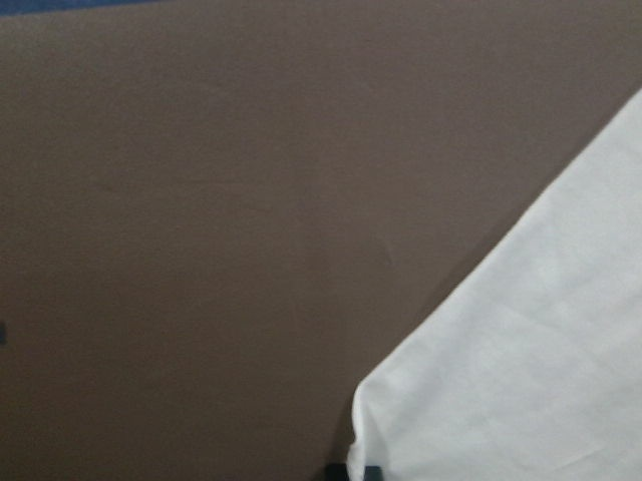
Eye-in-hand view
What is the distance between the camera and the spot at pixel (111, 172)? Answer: 14.3 cm.
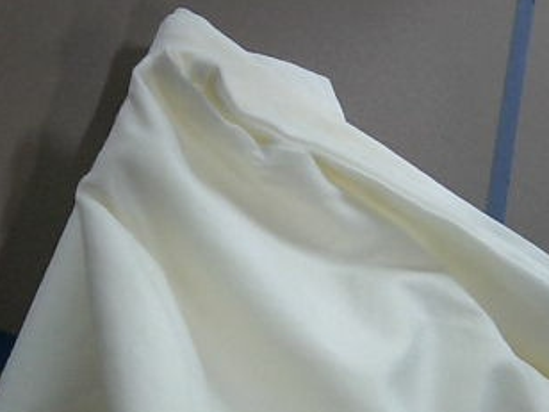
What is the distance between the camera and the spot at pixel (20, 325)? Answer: 22.0 cm.
